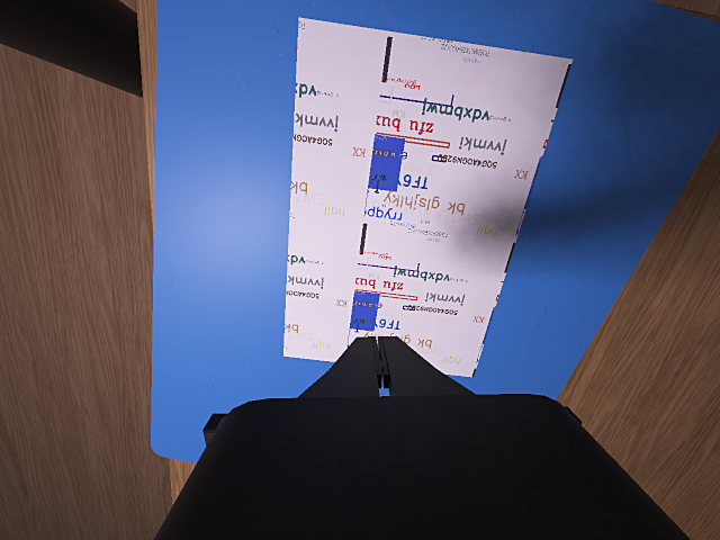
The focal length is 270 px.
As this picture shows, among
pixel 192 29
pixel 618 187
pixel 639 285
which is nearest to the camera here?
pixel 192 29

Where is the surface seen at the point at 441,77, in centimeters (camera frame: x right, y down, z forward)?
(6.4, -15.1, 21.1)

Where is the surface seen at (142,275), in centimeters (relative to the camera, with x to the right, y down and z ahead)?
(-92.7, 2.2, 114.9)

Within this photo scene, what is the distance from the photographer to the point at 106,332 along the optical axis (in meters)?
1.24

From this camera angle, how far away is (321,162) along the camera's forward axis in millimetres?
231

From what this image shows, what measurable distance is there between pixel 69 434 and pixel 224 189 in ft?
6.84

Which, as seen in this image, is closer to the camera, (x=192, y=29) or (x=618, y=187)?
(x=192, y=29)

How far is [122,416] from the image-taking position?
1.39 m

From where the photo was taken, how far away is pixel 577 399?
0.31m

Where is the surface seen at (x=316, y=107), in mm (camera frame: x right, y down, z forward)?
(-35, -131, 218)

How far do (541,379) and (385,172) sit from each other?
0.28 metres

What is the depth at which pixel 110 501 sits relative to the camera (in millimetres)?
1591

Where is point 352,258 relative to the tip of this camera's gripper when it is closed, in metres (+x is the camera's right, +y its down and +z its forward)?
(-0.015, -0.044, 0.134)

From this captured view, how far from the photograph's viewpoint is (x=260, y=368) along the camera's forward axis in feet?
0.97

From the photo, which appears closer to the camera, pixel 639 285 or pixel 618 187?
pixel 618 187

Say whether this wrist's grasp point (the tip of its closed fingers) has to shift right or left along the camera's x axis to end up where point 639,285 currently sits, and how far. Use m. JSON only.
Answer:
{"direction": "right", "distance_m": 0.268}

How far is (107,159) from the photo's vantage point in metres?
1.01

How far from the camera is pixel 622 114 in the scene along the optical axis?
0.715ft

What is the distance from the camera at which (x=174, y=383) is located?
11.96 inches

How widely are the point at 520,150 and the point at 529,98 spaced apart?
3.8 cm

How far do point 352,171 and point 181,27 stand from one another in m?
0.16

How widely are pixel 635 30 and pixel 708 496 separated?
0.56 metres

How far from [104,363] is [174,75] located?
1640 millimetres

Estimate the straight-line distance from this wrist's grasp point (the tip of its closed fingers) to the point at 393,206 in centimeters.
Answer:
15.1

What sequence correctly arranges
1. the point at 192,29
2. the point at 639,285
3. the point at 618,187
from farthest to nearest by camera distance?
the point at 639,285 > the point at 618,187 > the point at 192,29
